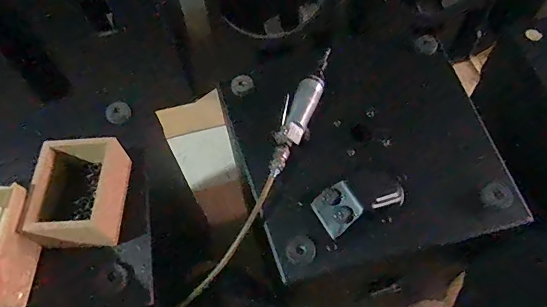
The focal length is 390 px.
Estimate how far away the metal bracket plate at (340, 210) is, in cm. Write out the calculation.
Opposite edges: (324, 189), (349, 226)
Actual span ≈ 6.4 cm
Span in pixels = √((349 - 324)² + (226 - 189)²) = 45 px
Depth = focal length · actual span / span in pixels = 390 · 6.4 / 45 = 55.5 cm
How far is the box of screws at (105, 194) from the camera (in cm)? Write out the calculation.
Opposite edges: (28, 191), (127, 190)
Actual span ≈ 14.6 cm
Span in pixels = √((127 - 28)² + (191 - 190)²) = 99 px
Depth = focal length · actual span / span in pixels = 390 · 14.6 / 99 = 57.5 cm
